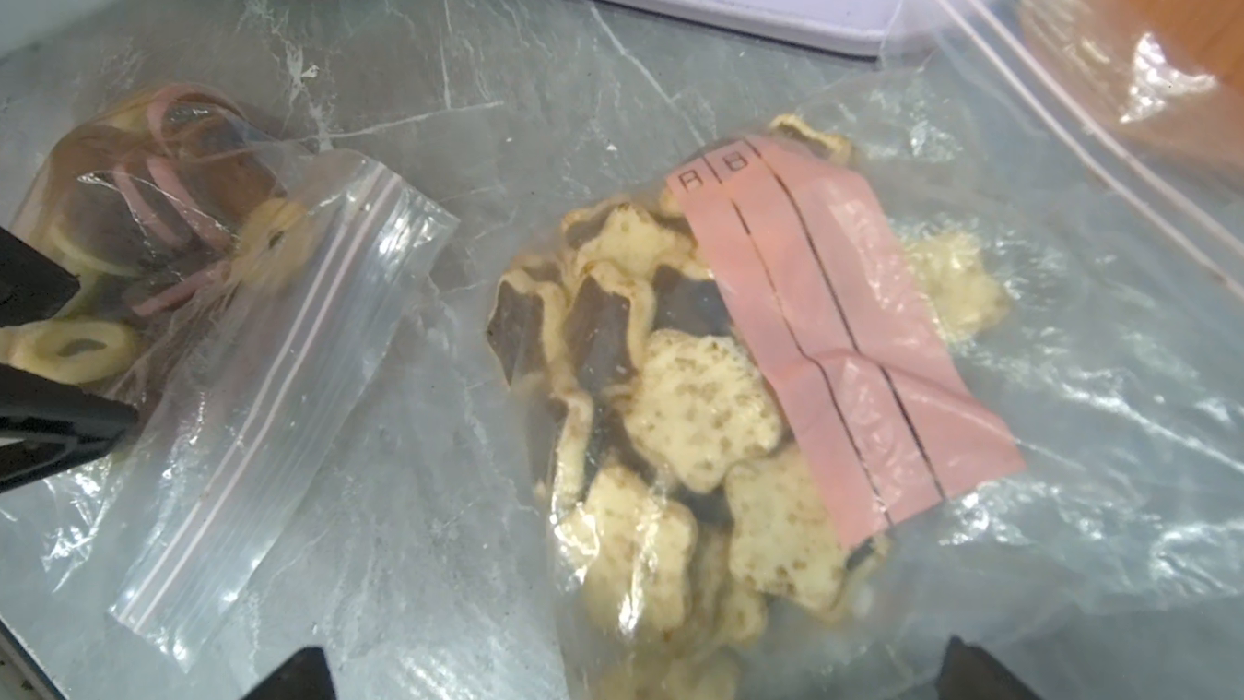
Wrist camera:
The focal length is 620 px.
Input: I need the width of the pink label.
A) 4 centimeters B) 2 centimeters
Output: A
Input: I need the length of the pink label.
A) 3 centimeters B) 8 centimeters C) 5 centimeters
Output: B
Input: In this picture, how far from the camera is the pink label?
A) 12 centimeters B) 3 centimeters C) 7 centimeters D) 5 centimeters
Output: A
